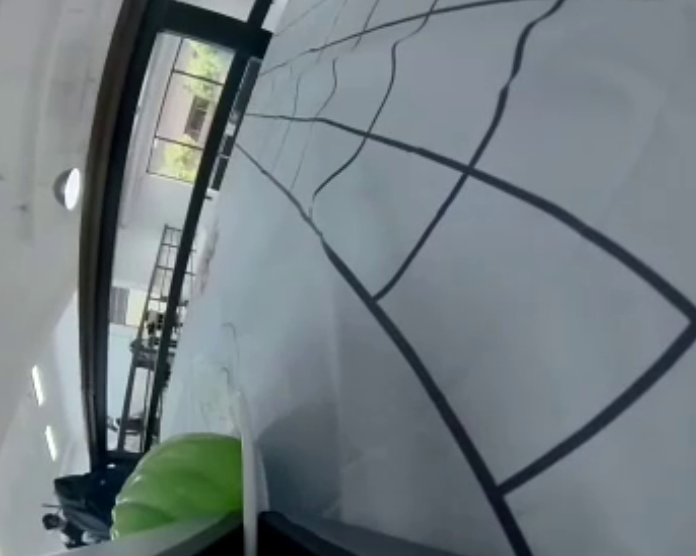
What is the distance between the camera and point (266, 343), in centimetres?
18.3
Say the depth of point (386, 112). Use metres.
0.139
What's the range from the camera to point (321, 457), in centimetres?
10.7
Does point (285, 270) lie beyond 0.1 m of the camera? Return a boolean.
true
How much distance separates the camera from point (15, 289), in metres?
2.587
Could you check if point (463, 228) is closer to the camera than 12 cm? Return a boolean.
true
